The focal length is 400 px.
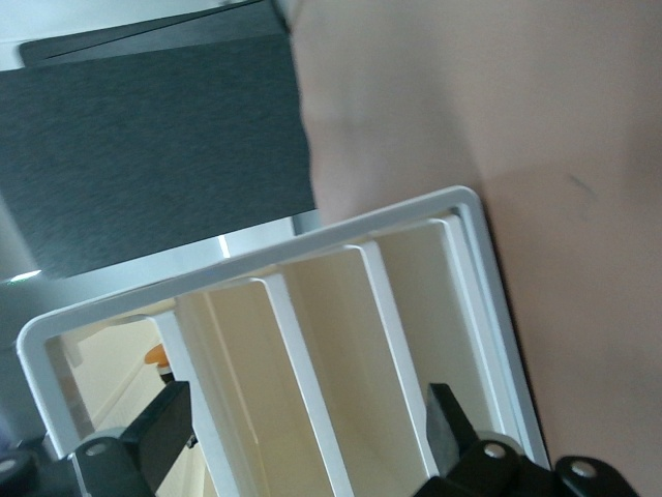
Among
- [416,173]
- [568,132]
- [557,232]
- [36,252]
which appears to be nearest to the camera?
[568,132]

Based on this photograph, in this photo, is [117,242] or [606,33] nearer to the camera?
[606,33]

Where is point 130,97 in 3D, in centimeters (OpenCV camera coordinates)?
(-116.2, -88.6, 227.3)

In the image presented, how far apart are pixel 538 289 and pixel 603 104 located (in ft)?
0.393

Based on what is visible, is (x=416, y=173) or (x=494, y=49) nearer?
(x=494, y=49)

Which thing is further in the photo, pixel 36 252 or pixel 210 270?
pixel 36 252

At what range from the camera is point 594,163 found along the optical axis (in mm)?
200

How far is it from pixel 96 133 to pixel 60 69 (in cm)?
34.3

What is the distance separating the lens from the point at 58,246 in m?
2.380

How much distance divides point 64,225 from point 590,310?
275.8cm

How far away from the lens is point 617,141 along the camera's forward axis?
18.7 cm

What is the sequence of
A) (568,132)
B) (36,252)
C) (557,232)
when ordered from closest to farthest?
(568,132) → (557,232) → (36,252)

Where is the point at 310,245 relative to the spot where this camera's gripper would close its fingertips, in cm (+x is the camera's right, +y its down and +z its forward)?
(-0.4, -6.7, 8.4)

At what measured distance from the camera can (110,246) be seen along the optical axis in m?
2.486

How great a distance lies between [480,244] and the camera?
283mm

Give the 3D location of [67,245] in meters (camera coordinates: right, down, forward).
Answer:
(-1.608, -0.042, 2.399)

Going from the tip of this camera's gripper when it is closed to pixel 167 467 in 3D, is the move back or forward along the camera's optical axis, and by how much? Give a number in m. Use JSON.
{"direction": "back", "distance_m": 0.035}

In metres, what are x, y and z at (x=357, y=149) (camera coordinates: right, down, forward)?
(0.027, -0.122, 0.473)

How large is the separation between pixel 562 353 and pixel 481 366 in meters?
0.060

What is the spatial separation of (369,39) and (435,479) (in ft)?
1.255

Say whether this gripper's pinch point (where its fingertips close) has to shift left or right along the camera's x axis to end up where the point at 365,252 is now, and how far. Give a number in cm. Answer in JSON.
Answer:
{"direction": "right", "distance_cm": 3.1}

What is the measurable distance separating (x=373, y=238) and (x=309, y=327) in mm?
73

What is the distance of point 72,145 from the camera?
2.242 metres

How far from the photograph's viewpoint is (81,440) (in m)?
0.228

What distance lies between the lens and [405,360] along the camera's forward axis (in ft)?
0.913

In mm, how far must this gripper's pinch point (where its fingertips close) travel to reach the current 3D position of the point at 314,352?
104

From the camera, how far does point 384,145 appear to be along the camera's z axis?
408 mm
